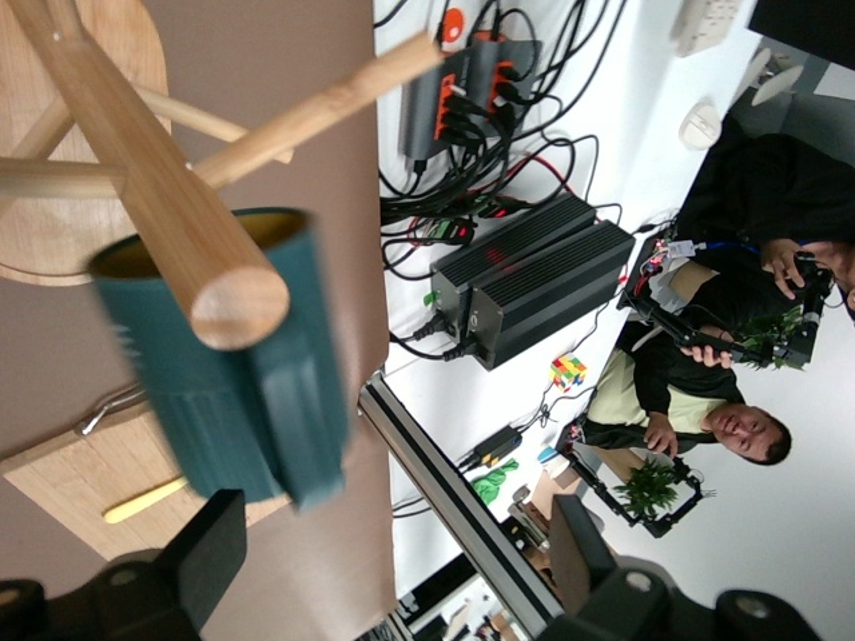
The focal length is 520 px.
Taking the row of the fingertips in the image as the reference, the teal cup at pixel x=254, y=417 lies above it.
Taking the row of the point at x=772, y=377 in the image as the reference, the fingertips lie below it.
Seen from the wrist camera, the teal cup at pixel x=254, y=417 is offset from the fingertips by 4.4 centimeters left.
